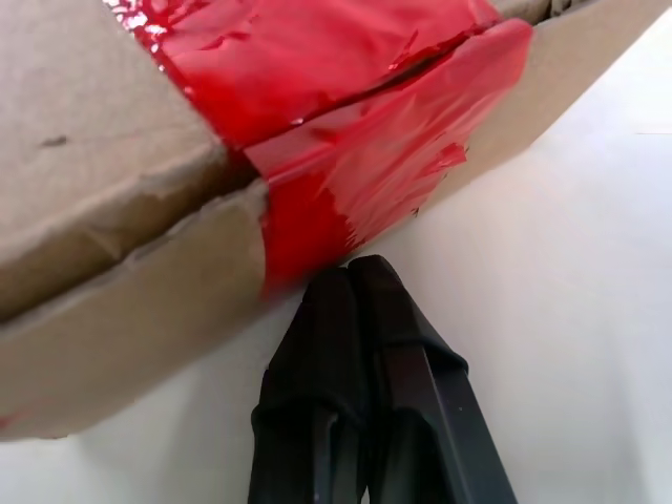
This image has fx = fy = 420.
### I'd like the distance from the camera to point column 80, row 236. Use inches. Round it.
2 in or so.

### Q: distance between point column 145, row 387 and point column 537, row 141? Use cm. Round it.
Around 12 cm, point to point.

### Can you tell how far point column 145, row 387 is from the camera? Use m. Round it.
Looks like 0.08 m.

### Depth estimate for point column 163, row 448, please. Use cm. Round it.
The camera is 8 cm from point column 163, row 448.

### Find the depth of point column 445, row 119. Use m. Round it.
It's 0.06 m away.

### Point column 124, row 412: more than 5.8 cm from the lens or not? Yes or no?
Yes

